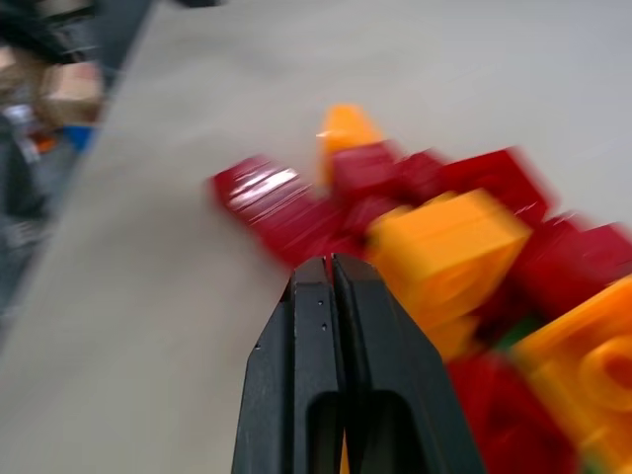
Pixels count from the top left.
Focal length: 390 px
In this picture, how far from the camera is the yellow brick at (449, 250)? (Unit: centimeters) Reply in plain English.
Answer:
The yellow brick at (449, 250) sits about 10.8 centimeters away.
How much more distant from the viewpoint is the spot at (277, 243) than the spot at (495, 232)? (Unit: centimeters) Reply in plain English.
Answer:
The gap is 3.5 centimeters.
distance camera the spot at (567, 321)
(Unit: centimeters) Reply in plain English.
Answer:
The camera is 10.5 centimeters from the spot at (567, 321).
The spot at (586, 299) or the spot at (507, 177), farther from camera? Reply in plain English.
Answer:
It would be the spot at (507, 177).
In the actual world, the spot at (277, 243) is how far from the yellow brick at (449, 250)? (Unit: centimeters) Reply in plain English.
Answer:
They're about 6.6 centimeters apart.
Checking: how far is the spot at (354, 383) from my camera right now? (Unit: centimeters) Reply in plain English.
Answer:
Depth: 6.2 centimeters.
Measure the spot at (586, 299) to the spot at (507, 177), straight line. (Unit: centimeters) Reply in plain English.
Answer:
Approximately 5.9 centimeters.
